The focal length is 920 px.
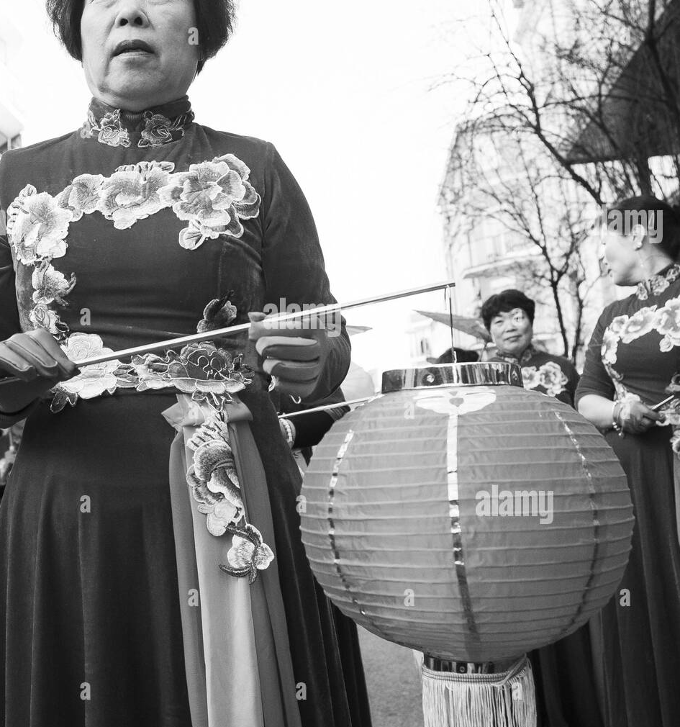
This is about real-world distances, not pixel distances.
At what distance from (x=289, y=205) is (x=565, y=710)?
3.23m

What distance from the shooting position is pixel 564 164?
235 inches

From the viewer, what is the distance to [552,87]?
6326 mm

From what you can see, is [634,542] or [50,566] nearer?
[50,566]

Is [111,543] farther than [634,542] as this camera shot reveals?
No

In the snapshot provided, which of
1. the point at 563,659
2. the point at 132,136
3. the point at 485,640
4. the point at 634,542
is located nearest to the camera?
the point at 485,640

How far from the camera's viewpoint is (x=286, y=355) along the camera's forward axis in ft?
3.78

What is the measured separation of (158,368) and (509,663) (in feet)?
2.16

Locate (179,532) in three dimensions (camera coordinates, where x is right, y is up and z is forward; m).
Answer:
(-0.21, -0.22, 1.21)

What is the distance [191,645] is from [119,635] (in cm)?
11

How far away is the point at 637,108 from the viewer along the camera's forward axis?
6032 mm

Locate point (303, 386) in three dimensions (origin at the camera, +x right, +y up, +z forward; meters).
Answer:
(-0.05, -0.03, 1.23)

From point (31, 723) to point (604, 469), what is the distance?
2.67ft

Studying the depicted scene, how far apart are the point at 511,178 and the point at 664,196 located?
6.33 feet

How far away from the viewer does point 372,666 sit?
5439mm

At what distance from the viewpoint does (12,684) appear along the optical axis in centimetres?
124

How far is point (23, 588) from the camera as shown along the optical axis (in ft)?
4.17

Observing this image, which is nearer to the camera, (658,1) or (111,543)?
(111,543)

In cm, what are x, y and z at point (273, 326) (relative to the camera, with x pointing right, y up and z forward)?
(-8, 5, 113)

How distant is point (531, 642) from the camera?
1.19 metres

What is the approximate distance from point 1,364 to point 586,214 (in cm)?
826

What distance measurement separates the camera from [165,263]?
4.31 feet

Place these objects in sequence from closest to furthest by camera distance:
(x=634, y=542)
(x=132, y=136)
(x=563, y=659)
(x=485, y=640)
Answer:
1. (x=485, y=640)
2. (x=132, y=136)
3. (x=634, y=542)
4. (x=563, y=659)
